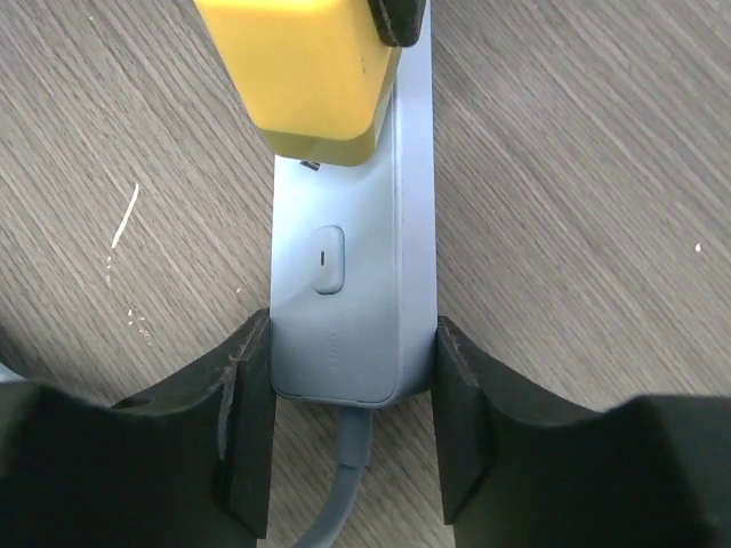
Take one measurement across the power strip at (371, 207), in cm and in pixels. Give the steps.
Physical span ≈ 4.7 cm
Opposite edges: (274, 207), (434, 207)
Span in pixels = 434 - 274 = 160 px
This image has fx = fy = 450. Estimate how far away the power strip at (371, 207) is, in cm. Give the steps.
Distance = focal length × physical span / span in pixels = 450 × 4.7 / 160 = 13.2 cm
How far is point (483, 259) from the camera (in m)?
0.157
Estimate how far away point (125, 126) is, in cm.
16.2
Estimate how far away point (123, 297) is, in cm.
15.3
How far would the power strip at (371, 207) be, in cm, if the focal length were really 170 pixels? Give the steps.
Distance = focal length × physical span / span in pixels = 170 × 4.7 / 160 = 5.0 cm
